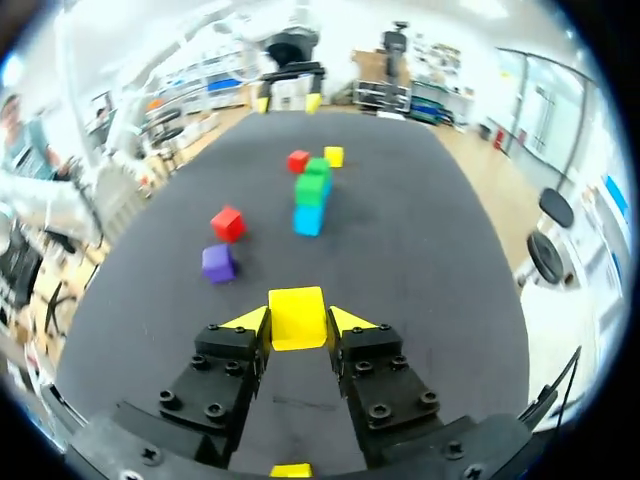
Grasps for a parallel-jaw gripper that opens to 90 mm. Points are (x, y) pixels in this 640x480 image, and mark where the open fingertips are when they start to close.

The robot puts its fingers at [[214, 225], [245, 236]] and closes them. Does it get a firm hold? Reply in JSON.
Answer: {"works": true}

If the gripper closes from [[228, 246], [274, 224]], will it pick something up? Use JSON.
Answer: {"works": false, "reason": "slips"}

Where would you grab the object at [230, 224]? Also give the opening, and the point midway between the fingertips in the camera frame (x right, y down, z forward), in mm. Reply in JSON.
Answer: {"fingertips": [[208, 240], [251, 218]], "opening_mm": 68, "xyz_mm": [-105, -4, 276]}

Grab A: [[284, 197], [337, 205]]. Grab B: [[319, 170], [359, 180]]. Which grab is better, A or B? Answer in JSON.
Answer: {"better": "A", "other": "slips"}

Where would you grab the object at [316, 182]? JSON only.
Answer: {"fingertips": [[294, 192], [332, 196]]}

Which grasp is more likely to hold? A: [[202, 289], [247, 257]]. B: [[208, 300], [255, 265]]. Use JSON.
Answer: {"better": "A", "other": "slips"}

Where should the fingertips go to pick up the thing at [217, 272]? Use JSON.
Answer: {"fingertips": [[202, 273], [243, 263]]}

